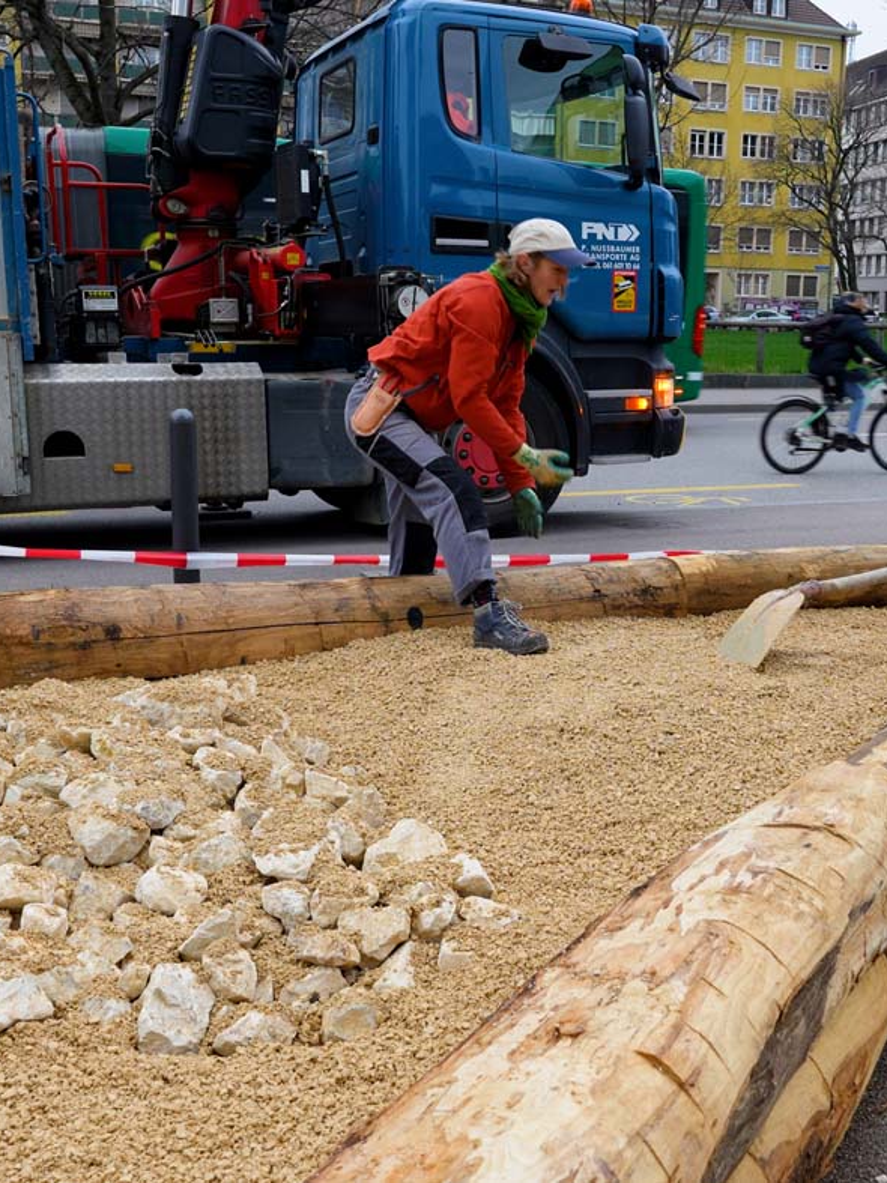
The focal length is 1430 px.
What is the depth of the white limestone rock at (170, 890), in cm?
311.1
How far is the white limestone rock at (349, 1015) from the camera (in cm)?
266.0
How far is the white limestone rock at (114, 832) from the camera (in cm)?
330.3
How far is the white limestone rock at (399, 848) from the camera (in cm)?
334.0
